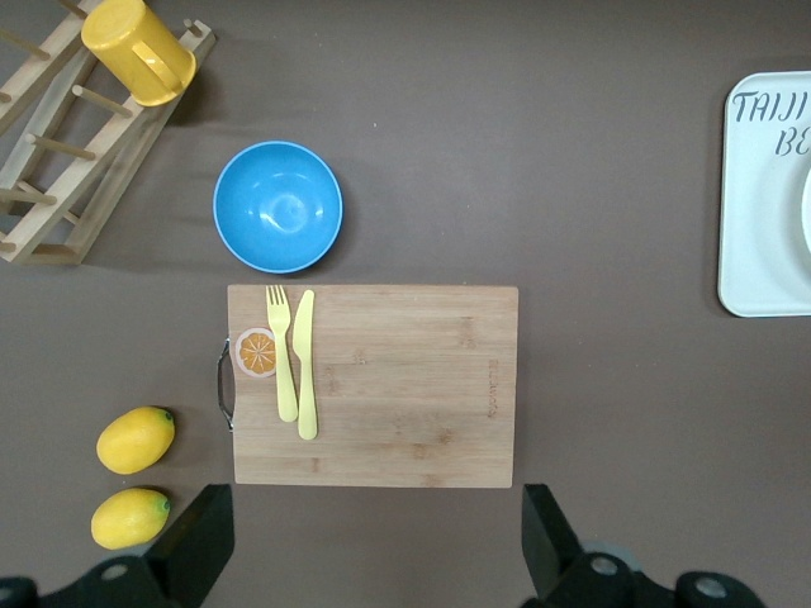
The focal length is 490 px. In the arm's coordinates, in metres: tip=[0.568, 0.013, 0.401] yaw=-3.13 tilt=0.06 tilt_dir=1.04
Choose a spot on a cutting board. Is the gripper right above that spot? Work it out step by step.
Cutting board: at (415, 361)
Spot straight below the gripper: (411, 315)
Error right in the image: about 0.002 m
Error up in the image: about -0.052 m
Image right, in the arm's axes = (cos(yaw), sin(yaw)) = (cos(-3.13), sin(-3.13)) = (-1.000, -0.012)
Image up, in the arm's axes = (-sin(yaw), cos(yaw)) = (0.012, -1.000)
Move = error right * image right + error up * image up = 0.002 * (-1.000, -0.012) + (-0.052) * (0.012, -1.000) = (-0.003, 0.052) m
New position = tip + move = (0.568, 0.013) + (-0.003, 0.052) = (0.565, 0.065) m
Distance to move = sqrt((-0.003)^2 + 0.052^2) = 0.052 m
Lined up (within 0.02 m)? 0.052 >= 0.02, so no
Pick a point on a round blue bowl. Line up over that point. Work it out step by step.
Round blue bowl: at (276, 195)
Spot straight below the gripper: (411, 315)
Error right in the image: about -0.145 m
Error up in the image: about 0.137 m
Image right, in the arm's axes = (cos(yaw), sin(yaw)) = (cos(-3.13), sin(-3.13)) = (-1.000, -0.012)
Image up, in the arm's axes = (-sin(yaw), cos(yaw)) = (0.012, -1.000)
Move = error right * image right + error up * image up = -0.145 * (-1.000, -0.012) + 0.137 * (0.012, -1.000) = (0.147, -0.135) m
New position = tip + move = (0.568, 0.013) + (0.147, -0.135) = (0.715, -0.122) m
Distance to move = sqrt(0.147^2 + (-0.135)^2) = 0.200 m
Lined up already (within 0.02 m)? 0.200 >= 0.02, so no
